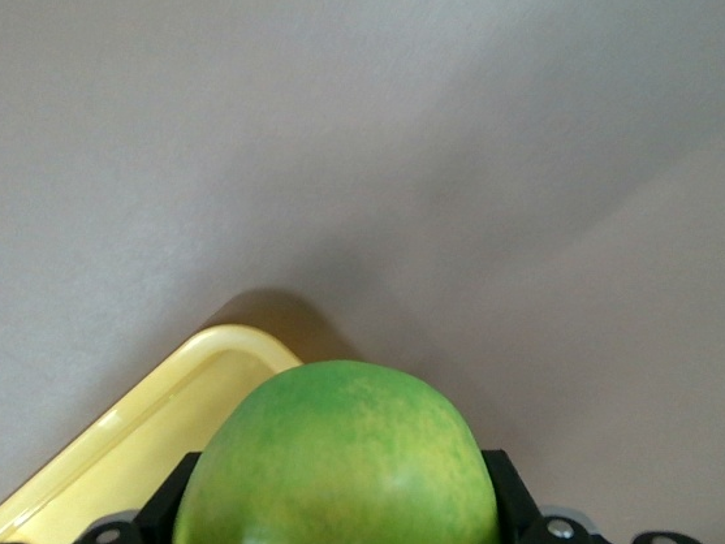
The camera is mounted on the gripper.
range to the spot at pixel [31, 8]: 25cm
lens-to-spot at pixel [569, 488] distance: 33cm
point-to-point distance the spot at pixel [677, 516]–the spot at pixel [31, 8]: 49cm
